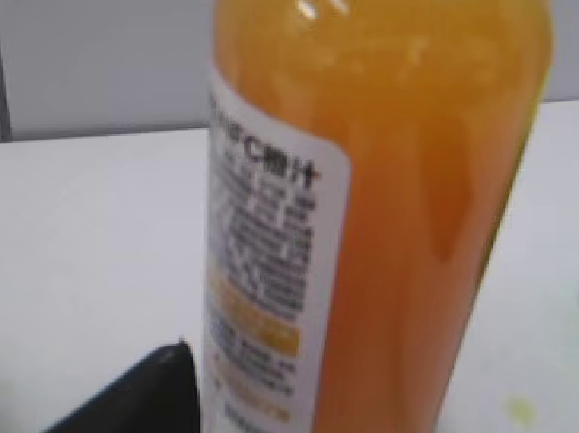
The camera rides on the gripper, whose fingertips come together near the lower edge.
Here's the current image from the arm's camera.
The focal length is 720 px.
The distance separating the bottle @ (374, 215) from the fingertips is 39 mm.
